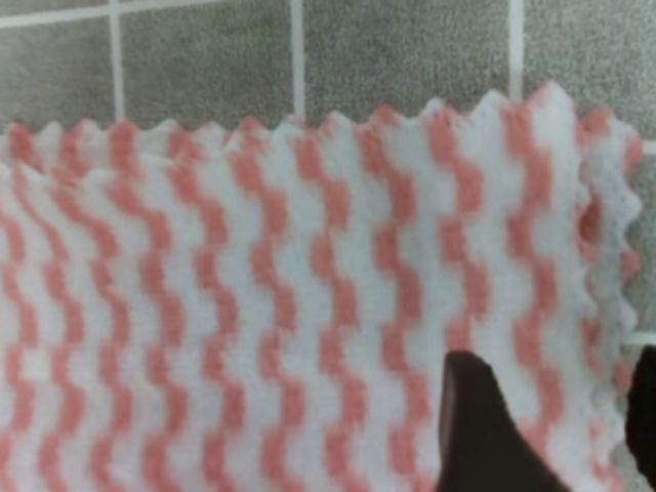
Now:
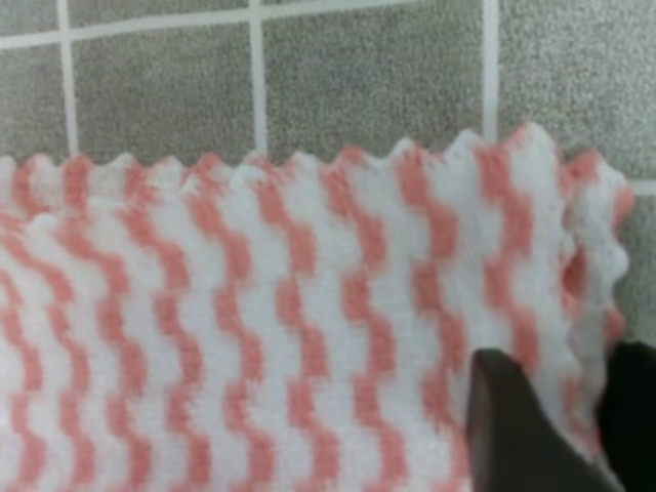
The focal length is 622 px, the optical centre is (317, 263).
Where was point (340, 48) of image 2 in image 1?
[376, 19]
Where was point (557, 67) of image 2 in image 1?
[577, 35]
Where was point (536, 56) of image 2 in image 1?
[558, 25]
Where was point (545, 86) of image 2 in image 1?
[567, 53]
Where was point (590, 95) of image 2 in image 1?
[608, 62]
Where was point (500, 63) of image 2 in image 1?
[525, 31]
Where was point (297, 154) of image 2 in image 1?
[334, 113]
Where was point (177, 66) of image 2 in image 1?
[222, 36]
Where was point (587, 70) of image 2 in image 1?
[605, 38]
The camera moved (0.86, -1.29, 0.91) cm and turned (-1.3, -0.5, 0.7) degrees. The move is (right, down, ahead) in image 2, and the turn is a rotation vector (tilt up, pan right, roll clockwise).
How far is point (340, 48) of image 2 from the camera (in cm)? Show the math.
Match in image 1: (376, 19)
Lens distortion: small
With the camera's turn undone = (376, 19) rotated by (1.3, 0.5, -0.7) degrees = (379, 2)
Parallax in y = 2 − 48 = -46 px
Pixels from centre = 2 − 263 = -261 px
Depth = (focal length × move down − pixels from centre × move ahead) / parallax = (622 × (-1.29) − (-261) × 0.91) / (-46) = (-802.38 − (-237.51)) / (-46) = -564.87 / (-46) = 12.3 cm
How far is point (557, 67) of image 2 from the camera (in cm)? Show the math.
Match in image 1: (577, 35)
Lens distortion: small
With the camera's turn undone = (577, 35) rotated by (1.3, 0.5, -0.7) degrees = (583, 15)
Parallax in y = 15 − 67 = -52 px
Pixels from centre = 15 − 263 = -248 px
Depth = (focal length × move down − pixels from centre × move ahead) / parallax = (622 × (-1.29) − (-248) × 0.91) / (-52) = (-802.38 − (-225.68)) / (-52) = -576.7 / (-52) = 11.1 cm
